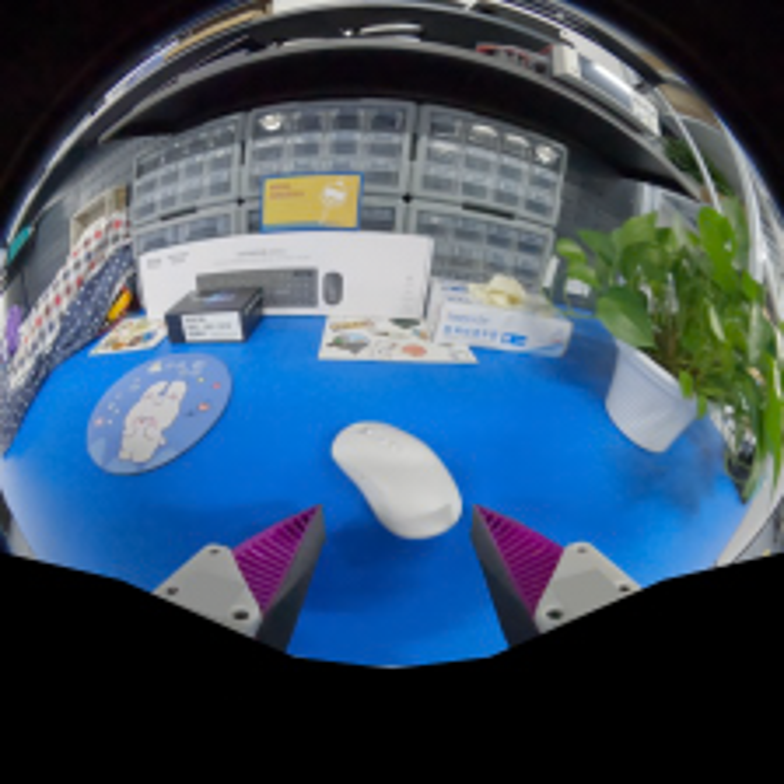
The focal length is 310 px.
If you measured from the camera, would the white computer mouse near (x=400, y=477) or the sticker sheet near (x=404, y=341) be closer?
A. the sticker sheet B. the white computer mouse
B.
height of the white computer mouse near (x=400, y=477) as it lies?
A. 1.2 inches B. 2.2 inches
A.
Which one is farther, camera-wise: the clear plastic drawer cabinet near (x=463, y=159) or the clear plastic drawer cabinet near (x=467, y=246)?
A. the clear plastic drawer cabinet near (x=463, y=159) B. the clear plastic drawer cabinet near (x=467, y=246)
B.
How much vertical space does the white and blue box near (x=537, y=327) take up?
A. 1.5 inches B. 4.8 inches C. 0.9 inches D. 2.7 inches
D.
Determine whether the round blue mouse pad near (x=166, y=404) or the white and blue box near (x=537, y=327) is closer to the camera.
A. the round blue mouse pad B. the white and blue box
A.
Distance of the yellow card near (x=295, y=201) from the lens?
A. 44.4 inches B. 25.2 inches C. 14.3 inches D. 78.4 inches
C.
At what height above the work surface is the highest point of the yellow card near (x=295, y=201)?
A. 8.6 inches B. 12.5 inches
A.
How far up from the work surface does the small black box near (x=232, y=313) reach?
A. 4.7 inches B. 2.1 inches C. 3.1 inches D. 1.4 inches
B.
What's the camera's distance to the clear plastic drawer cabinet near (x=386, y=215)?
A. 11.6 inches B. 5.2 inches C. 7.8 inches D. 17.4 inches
D.
